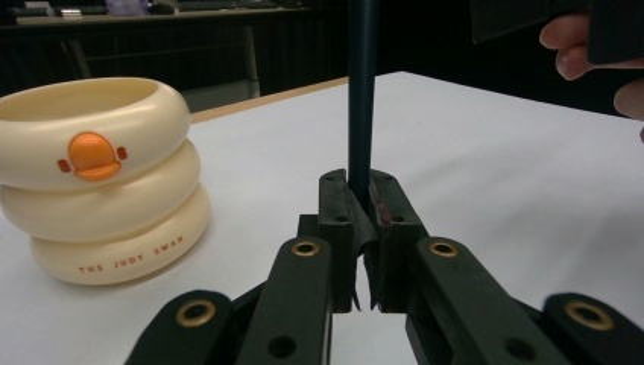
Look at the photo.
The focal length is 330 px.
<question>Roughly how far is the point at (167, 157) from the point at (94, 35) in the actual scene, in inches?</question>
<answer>38.7</answer>
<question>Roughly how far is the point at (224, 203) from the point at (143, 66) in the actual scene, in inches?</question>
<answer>60.7</answer>
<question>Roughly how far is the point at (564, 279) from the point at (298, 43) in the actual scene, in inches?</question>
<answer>89.2</answer>
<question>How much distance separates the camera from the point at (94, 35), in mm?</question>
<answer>901</answer>
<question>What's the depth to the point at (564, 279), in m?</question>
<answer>0.194</answer>
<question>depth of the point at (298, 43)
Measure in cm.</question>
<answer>220.9</answer>
